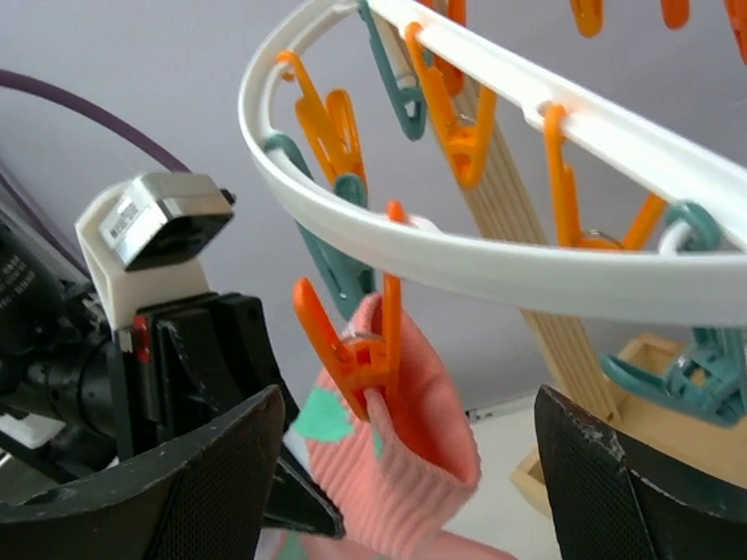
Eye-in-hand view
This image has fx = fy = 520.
can u tell if the orange clip at x=348, y=353 is left or right of gripper
Return JSON.

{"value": "left"}

Check whether the pink sock at x=408, y=466 sits less than 6.2 centimetres away from the jaw tips. Return JSON.

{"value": true}

